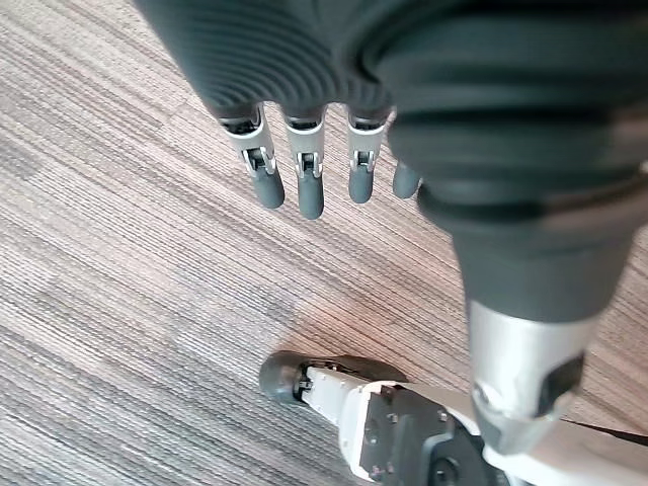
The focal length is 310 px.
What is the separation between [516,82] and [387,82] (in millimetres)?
20

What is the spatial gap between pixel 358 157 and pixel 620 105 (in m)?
0.12

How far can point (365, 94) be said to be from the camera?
7.5 centimetres

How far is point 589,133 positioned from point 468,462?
0.15 m

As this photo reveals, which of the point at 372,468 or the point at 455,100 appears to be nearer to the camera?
the point at 455,100

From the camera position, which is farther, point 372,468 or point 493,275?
point 372,468

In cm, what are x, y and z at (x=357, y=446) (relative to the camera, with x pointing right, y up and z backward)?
(1.7, -13.1, -20.7)

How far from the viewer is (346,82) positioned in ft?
0.23

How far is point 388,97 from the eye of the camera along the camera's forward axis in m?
0.08

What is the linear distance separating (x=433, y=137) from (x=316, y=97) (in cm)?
4.1

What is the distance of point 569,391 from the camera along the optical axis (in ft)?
0.21

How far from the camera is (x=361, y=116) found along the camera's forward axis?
0.12 metres

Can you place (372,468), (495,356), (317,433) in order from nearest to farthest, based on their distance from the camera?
1. (495,356)
2. (372,468)
3. (317,433)

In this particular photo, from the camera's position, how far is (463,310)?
1.510ft

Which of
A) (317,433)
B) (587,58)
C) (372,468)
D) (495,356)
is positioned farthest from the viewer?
(317,433)

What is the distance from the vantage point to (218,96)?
8.2 centimetres

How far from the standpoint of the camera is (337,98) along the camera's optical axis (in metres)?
0.08

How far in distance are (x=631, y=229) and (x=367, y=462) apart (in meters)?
0.20

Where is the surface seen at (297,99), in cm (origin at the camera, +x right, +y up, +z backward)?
(-0.9, 3.9, -7.8)

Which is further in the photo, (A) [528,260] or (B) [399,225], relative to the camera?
(B) [399,225]

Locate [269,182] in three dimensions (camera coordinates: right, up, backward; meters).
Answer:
(-0.032, 0.036, -0.159)

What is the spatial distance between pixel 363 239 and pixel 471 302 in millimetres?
394

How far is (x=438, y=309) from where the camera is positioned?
45.3 cm
